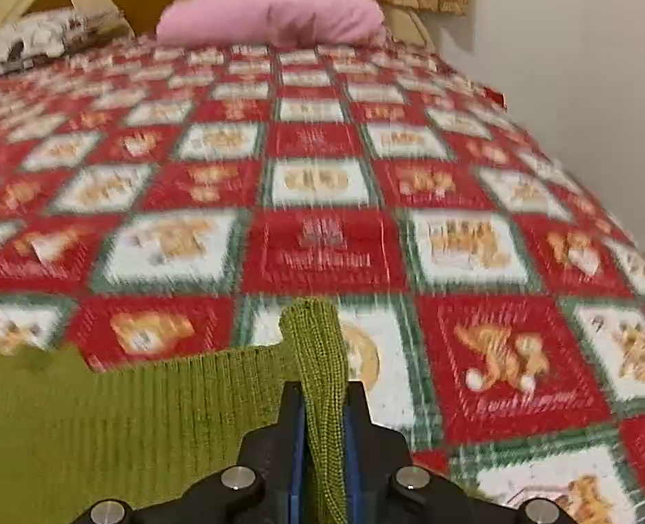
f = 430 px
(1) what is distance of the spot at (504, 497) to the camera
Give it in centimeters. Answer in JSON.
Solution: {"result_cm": 13.6}
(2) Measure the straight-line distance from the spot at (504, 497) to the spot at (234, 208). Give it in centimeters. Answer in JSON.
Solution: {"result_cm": 24.7}
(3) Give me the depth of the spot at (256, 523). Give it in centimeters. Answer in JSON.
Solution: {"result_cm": 6.1}
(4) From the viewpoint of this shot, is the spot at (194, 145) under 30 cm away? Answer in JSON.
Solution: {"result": false}
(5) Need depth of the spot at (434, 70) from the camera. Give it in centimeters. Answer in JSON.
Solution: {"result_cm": 83.7}
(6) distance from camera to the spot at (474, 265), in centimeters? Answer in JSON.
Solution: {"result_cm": 25.3}
